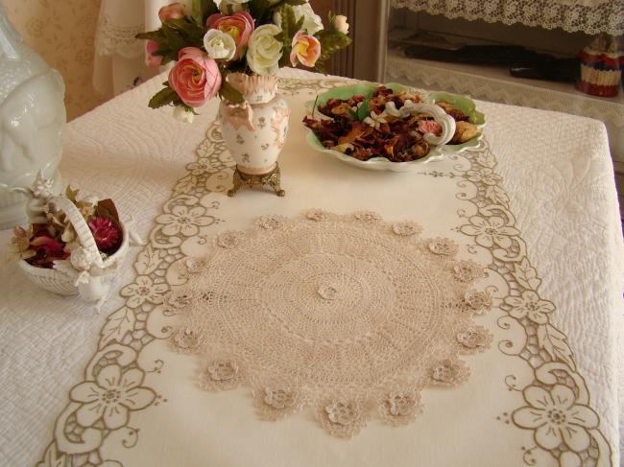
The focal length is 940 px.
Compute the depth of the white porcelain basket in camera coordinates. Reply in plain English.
Approximately 108.6 cm.

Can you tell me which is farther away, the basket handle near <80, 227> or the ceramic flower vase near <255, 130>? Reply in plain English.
The ceramic flower vase sits farther back.

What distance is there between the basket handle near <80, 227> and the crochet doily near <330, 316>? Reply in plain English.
About 30.7 cm, straight-line.

